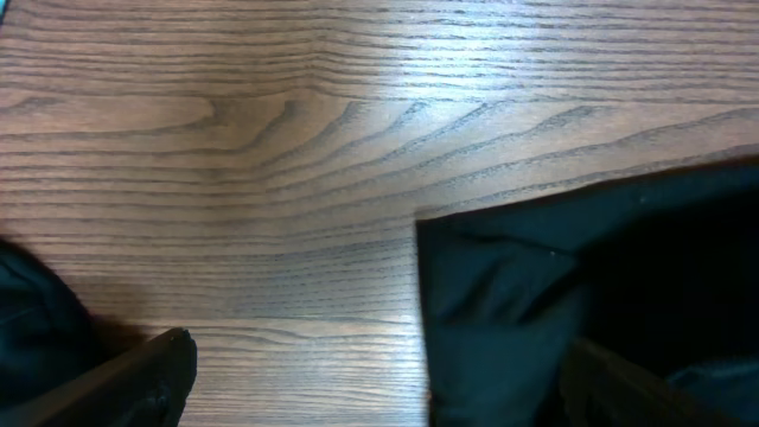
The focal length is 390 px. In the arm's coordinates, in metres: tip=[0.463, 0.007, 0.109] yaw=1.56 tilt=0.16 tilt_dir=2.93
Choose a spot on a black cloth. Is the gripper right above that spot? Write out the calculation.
Black cloth: pixel (614, 262)
Where the gripper would land: (372, 214)
Error right in the image ~ 0.137 m
Error up in the image ~ -0.030 m
Image right, in the arm's axes = (cos(yaw), sin(yaw)) = (cos(1.56), sin(1.56)) = (0.011, 1.000)
Image up, in the arm's axes = (-sin(yaw), cos(yaw)) = (-1.000, 0.011)
Move = error right * image right + error up * image up = 0.137 * (0.011, 1.000) + (-0.030) * (-1.000, 0.011) = (0.032, 0.137) m
New position = tip + move = (0.463, 0.007) + (0.032, 0.137) = (0.495, 0.144) m
Length of the move = sqrt(0.032**2 + 0.137**2) = 0.141 m
Lined up (within 0.02 m)? 0.141 >= 0.02, so no
